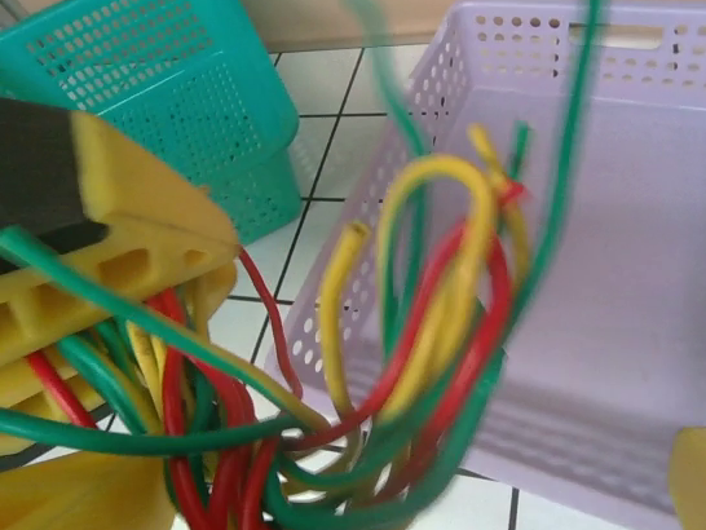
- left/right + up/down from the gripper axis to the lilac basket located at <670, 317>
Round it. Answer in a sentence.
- The alignment correction needed for the lilac basket located at <670, 317> in the gripper's frame is 6 inches to the right and 4 inches down.
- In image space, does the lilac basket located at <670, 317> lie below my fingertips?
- No.
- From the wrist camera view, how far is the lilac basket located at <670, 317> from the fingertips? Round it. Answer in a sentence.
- The separation between the fingertips and the lilac basket located at <670, 317> measures 11 inches.
